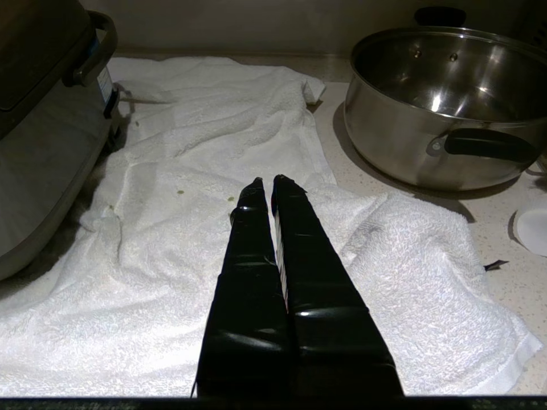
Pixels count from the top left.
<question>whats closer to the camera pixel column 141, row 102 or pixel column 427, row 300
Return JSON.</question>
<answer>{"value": "pixel column 427, row 300"}</answer>
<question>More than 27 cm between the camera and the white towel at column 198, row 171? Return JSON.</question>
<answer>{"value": true}</answer>
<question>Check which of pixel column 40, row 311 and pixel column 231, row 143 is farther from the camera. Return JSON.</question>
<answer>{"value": "pixel column 231, row 143"}</answer>
